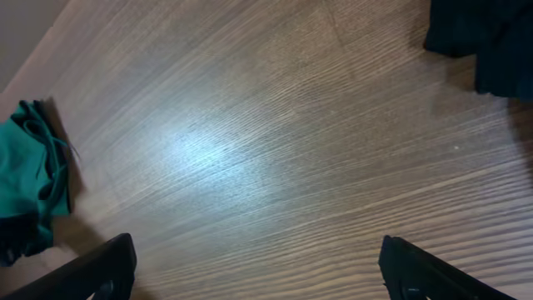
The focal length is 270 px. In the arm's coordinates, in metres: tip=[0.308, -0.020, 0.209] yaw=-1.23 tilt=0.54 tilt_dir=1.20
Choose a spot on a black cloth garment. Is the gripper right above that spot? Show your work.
Black cloth garment: pixel (480, 27)
Going straight down, the gripper lands at: (348, 164)
Gap right in the picture ≈ 0.097 m
Gap up in the picture ≈ 0.116 m
Picture right, in the arm's axes = (cos(yaw), sin(yaw)) = (cos(-1.23), sin(-1.23)) = (0.334, -0.942)
Picture up, in the arm's axes = (-sin(yaw), cos(yaw)) = (0.942, 0.334)
Move = gap right * picture right + gap up * picture up = 0.097 * (0.334, -0.942) + 0.116 * (0.942, 0.334) = (0.142, -0.053) m
Goal = tip + move = (0.308, -0.020) + (0.142, -0.053) = (0.450, -0.073) m
Length of the move = sqrt(0.142^2 + (-0.053)^2) = 0.152 m
Lined up (within 0.02 m)? 0.152 >= 0.02, so no
